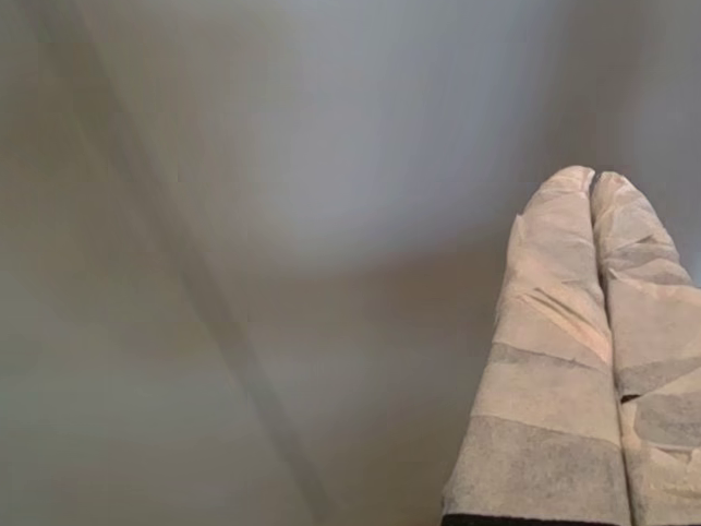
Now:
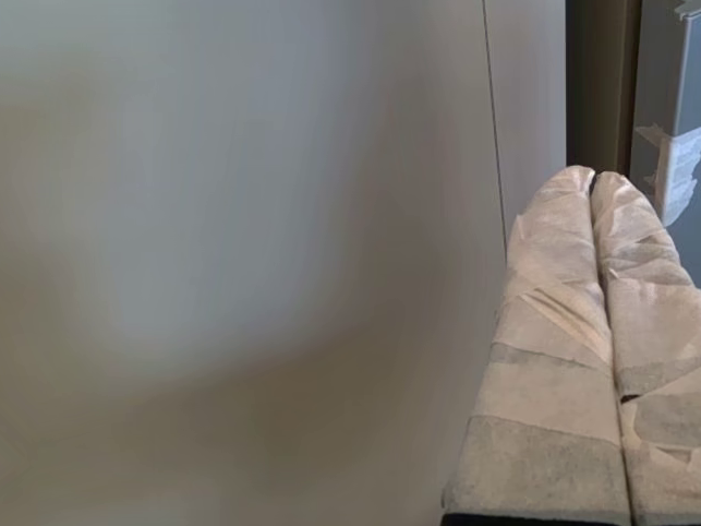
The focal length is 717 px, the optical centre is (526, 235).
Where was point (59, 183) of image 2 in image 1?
[288, 51]
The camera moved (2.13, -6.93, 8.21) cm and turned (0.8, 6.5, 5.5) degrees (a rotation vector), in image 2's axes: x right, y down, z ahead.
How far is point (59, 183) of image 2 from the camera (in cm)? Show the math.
In image 1: (288, 51)
Lens distortion: small
Without the rotation = (288, 51) rotated by (-0.8, -6.5, -5.5) degrees = (178, 82)
Parallax in x = 178 - 59 = 119 px
Pixels from centre = 178 - 526 = -348 px
Depth = (focal length * move right - pixels from centre * move ahead) / parallax = (717 * 2.13 - (-348) * 8.21) / 119 = (1527.21 - (-2857.08)) / 119 = 4384.29 / 119 = 36.8 cm
